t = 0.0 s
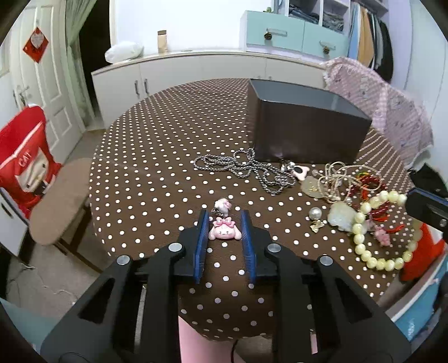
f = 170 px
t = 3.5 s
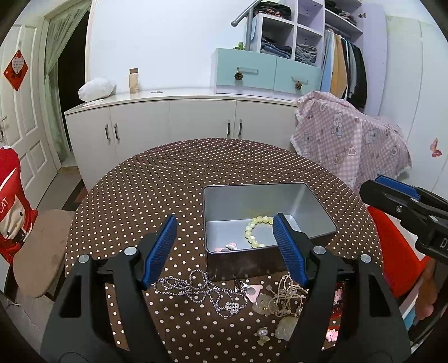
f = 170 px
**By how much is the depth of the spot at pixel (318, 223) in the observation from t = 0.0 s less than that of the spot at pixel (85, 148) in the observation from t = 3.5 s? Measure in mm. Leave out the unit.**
744

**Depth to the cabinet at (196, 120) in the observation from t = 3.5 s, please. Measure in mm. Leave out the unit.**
927

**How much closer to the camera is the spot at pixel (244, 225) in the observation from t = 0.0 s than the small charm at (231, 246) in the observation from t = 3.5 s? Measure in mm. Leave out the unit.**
104

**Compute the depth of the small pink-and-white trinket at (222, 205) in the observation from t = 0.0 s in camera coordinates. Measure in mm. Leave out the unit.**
125

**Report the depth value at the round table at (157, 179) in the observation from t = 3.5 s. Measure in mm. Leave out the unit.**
313

